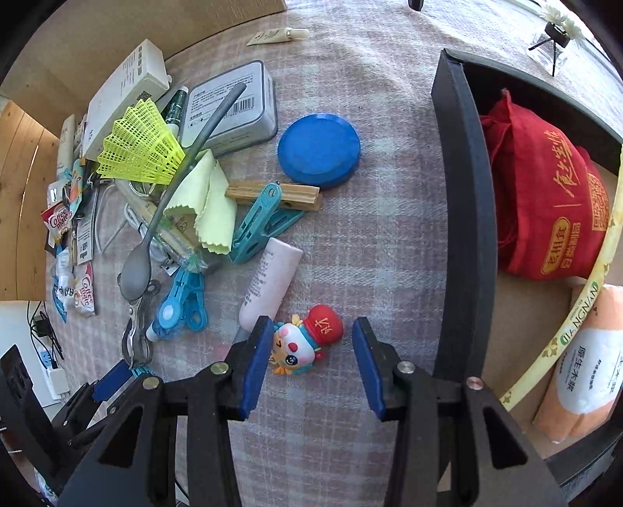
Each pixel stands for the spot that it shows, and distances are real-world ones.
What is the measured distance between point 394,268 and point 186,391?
0.380 ft

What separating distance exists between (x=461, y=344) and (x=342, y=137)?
0.405 ft

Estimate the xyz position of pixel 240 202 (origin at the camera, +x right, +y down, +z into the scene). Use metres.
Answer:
(-0.045, -0.036, 0.144)

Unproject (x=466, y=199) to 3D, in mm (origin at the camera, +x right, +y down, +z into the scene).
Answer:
(70, -27, 90)

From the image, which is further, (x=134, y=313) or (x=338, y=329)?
(x=134, y=313)

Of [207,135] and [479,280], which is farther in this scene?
[207,135]

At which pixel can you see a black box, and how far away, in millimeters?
(463,218), 95 millimeters

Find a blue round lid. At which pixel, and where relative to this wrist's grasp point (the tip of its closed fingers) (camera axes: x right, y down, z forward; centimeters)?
[319,150], offset (0.3, -9.8, -0.3)

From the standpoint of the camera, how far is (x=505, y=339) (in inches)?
4.16

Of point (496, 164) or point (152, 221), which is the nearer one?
point (496, 164)

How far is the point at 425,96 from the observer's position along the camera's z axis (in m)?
0.125

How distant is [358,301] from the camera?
0.131 metres

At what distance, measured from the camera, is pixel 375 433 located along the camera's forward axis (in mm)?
124

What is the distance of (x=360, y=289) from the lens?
0.131 meters

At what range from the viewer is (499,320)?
108mm

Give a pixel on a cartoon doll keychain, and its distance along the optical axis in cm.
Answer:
[306,341], 12.1 cm

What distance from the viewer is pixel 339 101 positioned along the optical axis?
0.138 metres

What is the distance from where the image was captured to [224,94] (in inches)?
5.19

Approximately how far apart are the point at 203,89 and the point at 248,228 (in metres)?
0.125

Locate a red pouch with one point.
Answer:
(545, 195)

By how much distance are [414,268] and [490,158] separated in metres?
0.074

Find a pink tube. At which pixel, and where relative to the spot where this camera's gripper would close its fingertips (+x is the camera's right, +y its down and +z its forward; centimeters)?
(271, 283), offset (-2.2, -2.5, -0.7)
